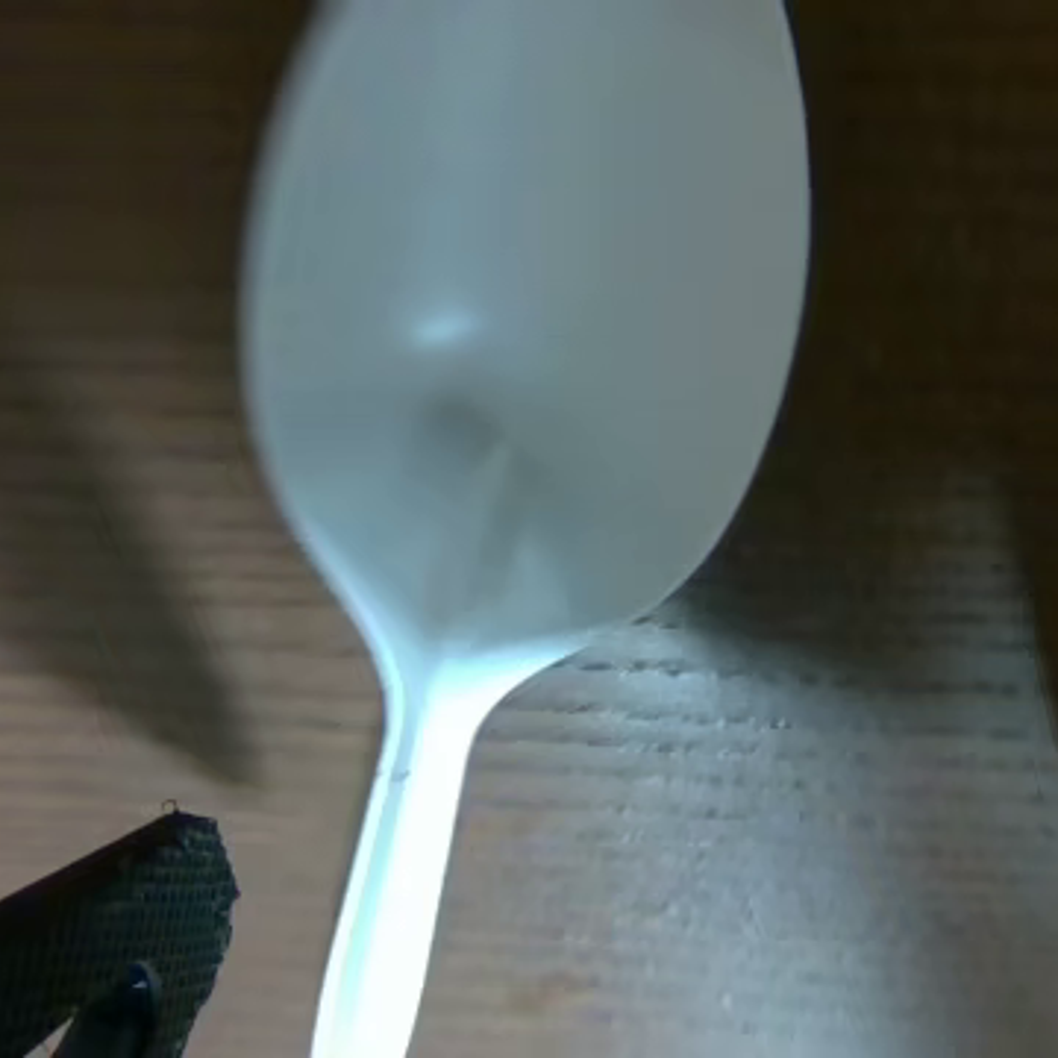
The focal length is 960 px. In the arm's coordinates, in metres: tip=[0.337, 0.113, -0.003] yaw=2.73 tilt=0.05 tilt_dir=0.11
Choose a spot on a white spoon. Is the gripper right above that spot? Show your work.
White spoon: pixel (530, 236)
Where the gripper would land: (660, 811)
Offset right in the picture: about -0.010 m
Offset up in the picture: about 0.060 m
Picture right, in the arm's axes = (cos(yaw), sin(yaw)) = (cos(2.73), sin(2.73)) = (-0.916, 0.400)
Picture up, in the arm's axes = (-sin(yaw), cos(yaw)) = (-0.400, -0.916)
Move = offset right * picture right + offset up * picture up = -0.010 * (-0.916, 0.400) + 0.060 * (-0.400, -0.916) = (-0.015, -0.059) m
Target = tip + move = (0.337, 0.113) + (-0.015, -0.059) = (0.322, 0.054) m
Distance to move = sqrt((-0.015)^2 + (-0.059)^2) = 0.061 m
Lined up (within 0.02 m)? 0.061 >= 0.02, so no
